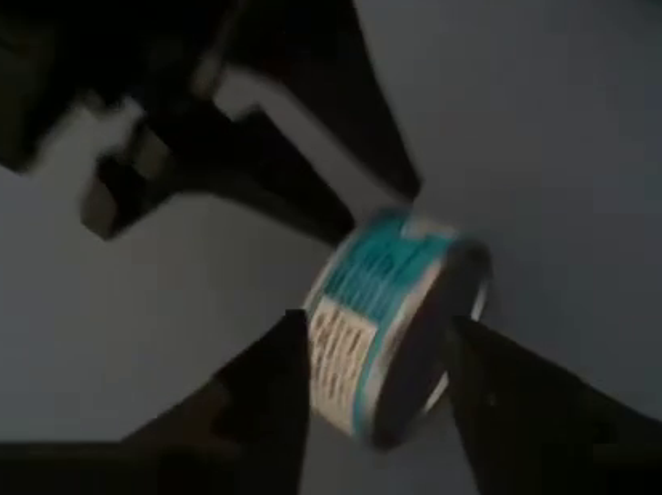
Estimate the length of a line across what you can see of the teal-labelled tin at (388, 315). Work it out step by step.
Actual size ≈ 7.1 cm
Opposite edges: (335, 424), (434, 222)
Size in the image = √((434 - 335)² + (424 - 222)²) = 225 px
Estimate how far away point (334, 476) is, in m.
0.229
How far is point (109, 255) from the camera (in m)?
0.340
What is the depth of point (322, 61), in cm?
15.4
